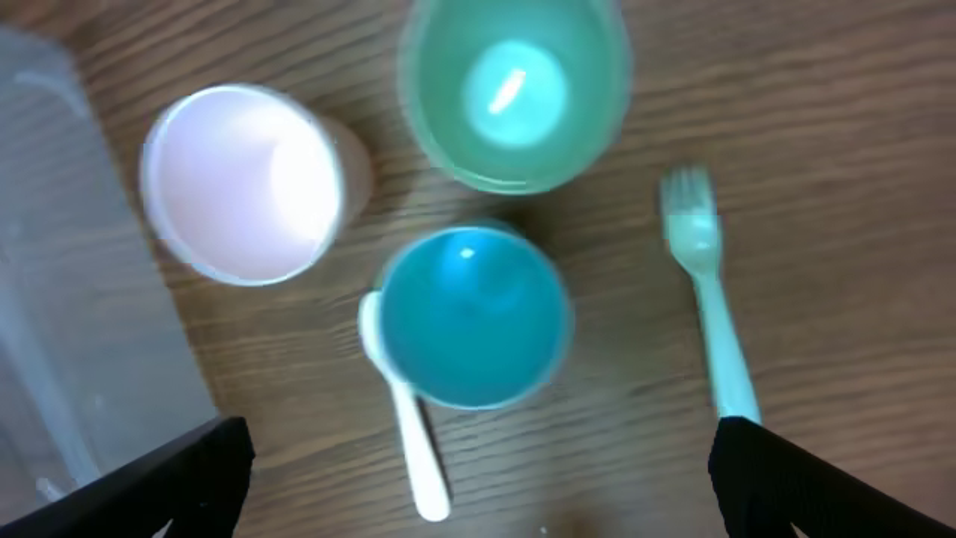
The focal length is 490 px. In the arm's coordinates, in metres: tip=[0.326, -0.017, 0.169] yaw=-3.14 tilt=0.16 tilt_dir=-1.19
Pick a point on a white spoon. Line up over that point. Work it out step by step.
White spoon: pixel (429, 492)
Spot straight below the gripper: (491, 277)
Error right in the image ≈ -0.038 m
Error up in the image ≈ -0.160 m
Image right, in the arm's axes = (cos(yaw), sin(yaw)) = (cos(-3.14), sin(-3.14)) = (-1.000, -0.002)
Image up, in the arm's axes = (-sin(yaw), cos(yaw)) = (0.002, -1.000)
Move = error right × image right + error up × image up = -0.038 × (-1.000, -0.002) + (-0.160) × (0.002, -1.000) = (0.038, 0.160) m
New position = tip + move = (0.326, -0.017) + (0.038, 0.160) = (0.364, 0.143) m
Length of the move = √(0.038² + 0.160²) = 0.164 m
Lined up already (within 0.02 m)? 0.164 ≥ 0.02, so no
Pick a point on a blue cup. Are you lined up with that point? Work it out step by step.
Blue cup: pixel (472, 323)
Spot straight below the gripper: (491, 277)
Error right in the image ≈ -0.008 m
Error up in the image ≈ -0.021 m
Image right, in the arm's axes = (cos(yaw), sin(yaw)) = (cos(-3.14), sin(-3.14)) = (-1.000, -0.002)
Image up, in the arm's axes = (-sin(yaw), cos(yaw)) = (0.002, -1.000)
Move = error right × image right + error up × image up = -0.008 × (-1.000, -0.002) + (-0.021) × (0.002, -1.000) = (0.008, 0.021) m
New position = tip + move = (0.326, -0.017) + (0.008, 0.021) = (0.334, 0.004) m
Length of the move = √(0.008² + 0.021²) = 0.022 m
Lined up (within 0.02 m)? 0.022 ≥ 0.02, so no
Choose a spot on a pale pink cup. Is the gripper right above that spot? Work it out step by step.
Pale pink cup: pixel (257, 171)
Spot straight below the gripper: (491, 277)
Error right in the image ≈ -0.114 m
Error up in the image ≈ 0.039 m
Image right, in the arm's axes = (cos(yaw), sin(yaw)) = (cos(-3.14), sin(-3.14)) = (-1.000, -0.002)
Image up, in the arm's axes = (-sin(yaw), cos(yaw)) = (0.002, -1.000)
Move = error right × image right + error up × image up = -0.114 × (-1.000, -0.002) + 0.039 × (0.002, -1.000) = (0.114, -0.039) m
New position = tip + move = (0.326, -0.017) + (0.114, -0.039) = (0.440, -0.056) m
Length of the move = √(0.114² + (-0.039)²) = 0.120 m
Lined up (within 0.02 m)? 0.120 ≥ 0.02, so no
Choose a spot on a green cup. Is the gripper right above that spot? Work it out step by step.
Green cup: pixel (516, 65)
Spot straight below the gripper: (491, 277)
Error right in the image ≈ 0.008 m
Error up in the image ≈ 0.090 m
Image right, in the arm's axes = (cos(yaw), sin(yaw)) = (cos(-3.14), sin(-3.14)) = (-1.000, -0.002)
Image up, in the arm's axes = (-sin(yaw), cos(yaw)) = (0.002, -1.000)
Move = error right × image right + error up × image up = 0.008 × (-1.000, -0.002) + 0.090 × (0.002, -1.000) = (-0.008, -0.090) m
New position = tip + move = (0.326, -0.017) + (-0.008, -0.090) = (0.318, -0.107) m
Length of the move = √((-0.008)² + (-0.090)²) = 0.090 m
Lined up (within 0.02 m)? 0.090 ≥ 0.02, so no
